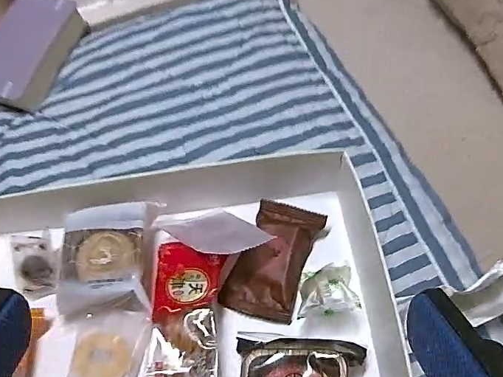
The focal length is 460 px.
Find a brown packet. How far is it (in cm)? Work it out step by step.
Position in the image: (278, 260)
Edges: (251, 316), (294, 206)
Apparent size = √((294 - 251)² + (316 - 206)²) = 118 px
True size ≈ 8.7 cm
Depth = focal length × true size / apparent size = 460 × 8.7 / 118 = 33.9 cm
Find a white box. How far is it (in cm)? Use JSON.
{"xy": [381, 268], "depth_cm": 27.0}
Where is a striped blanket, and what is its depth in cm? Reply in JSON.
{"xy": [197, 91], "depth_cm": 45.0}
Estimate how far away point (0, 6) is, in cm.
52.9
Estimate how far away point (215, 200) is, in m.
0.36
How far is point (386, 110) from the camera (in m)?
0.42
